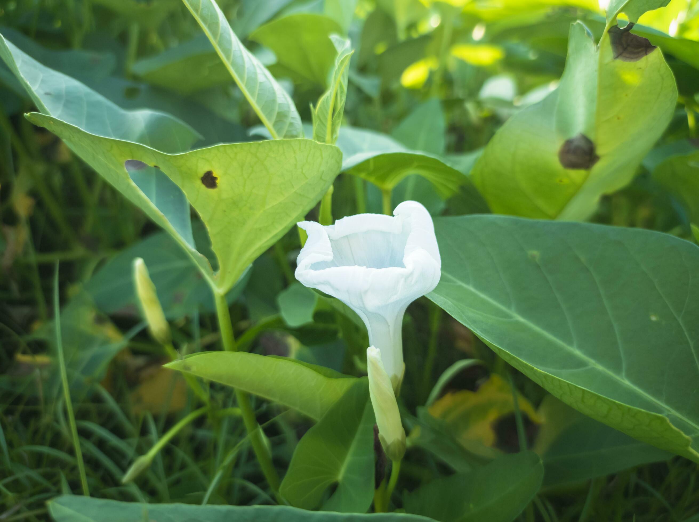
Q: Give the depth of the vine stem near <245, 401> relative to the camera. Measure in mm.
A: About 275 mm.
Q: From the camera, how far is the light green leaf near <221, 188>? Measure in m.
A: About 0.235 m.
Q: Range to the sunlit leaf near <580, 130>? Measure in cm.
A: About 28.9 cm.
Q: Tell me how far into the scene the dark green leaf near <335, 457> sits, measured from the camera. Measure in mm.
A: About 251 mm.
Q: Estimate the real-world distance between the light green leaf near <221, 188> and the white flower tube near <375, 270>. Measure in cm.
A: About 6.2 cm.
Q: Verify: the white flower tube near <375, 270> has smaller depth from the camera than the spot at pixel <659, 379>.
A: Yes.
